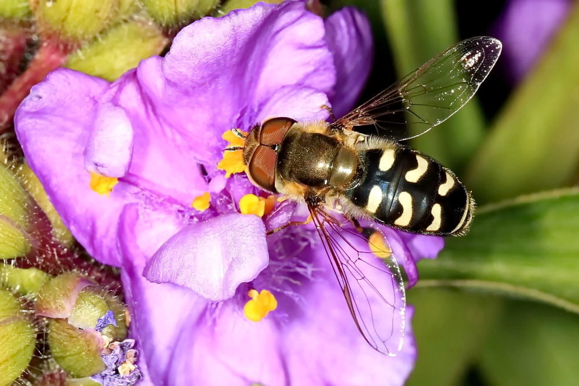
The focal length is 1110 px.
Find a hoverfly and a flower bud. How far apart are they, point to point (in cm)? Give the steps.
Hoverfly: pixel (374, 178), depth ≈ 6.5 cm
Flower bud: pixel (80, 322), depth ≈ 5.5 cm
Offset across the image ≈ 1.7 cm
Depth offset = 6.5 - 5.5 = 1.0 cm
Straight-line distance = sqrt(offset across the image^2 + depth offset^2) = sqrt(1.7^2 + 1.0^2) = 2.0 cm
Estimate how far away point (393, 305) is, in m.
0.063
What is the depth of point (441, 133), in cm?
8.0
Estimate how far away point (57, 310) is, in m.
0.056
